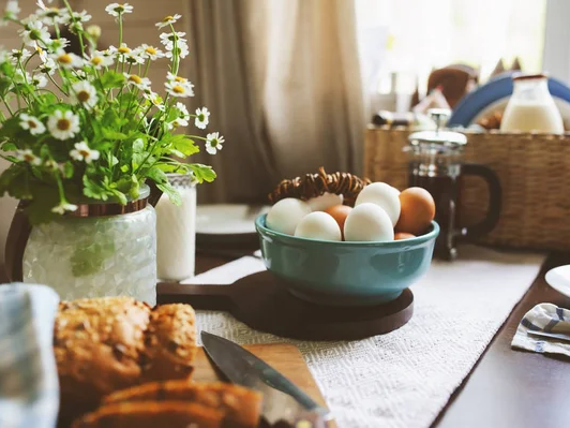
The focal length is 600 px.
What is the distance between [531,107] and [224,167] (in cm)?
82

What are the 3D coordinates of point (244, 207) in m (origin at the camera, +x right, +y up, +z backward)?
(-0.09, 0.01, -1.34)

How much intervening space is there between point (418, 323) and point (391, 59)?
1.09 meters

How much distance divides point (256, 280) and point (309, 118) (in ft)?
2.53

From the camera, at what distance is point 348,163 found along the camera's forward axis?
5.02ft

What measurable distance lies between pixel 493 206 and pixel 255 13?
0.79 metres

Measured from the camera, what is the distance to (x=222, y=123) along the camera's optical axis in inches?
64.3

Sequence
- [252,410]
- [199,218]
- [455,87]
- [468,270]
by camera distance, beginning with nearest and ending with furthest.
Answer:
[252,410], [468,270], [199,218], [455,87]

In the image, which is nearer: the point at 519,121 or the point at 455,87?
the point at 519,121

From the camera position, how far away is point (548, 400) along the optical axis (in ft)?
1.82

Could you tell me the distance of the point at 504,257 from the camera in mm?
1083

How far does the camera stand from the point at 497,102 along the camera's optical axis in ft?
4.29

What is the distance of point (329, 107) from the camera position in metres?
1.55

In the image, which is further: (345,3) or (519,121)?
(345,3)

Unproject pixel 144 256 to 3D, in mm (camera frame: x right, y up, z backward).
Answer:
(-153, -46, -650)

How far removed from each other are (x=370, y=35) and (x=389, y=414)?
3.99 ft

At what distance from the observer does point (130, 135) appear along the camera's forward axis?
60 centimetres

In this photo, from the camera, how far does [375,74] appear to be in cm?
159

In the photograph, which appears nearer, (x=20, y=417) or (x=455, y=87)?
(x=20, y=417)

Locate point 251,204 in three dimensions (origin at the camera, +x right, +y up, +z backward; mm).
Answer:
(-80, 23, -1426)

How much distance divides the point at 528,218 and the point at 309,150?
61 cm

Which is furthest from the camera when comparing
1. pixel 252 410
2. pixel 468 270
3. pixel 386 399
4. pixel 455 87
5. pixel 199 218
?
pixel 455 87

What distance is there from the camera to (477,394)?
570 mm
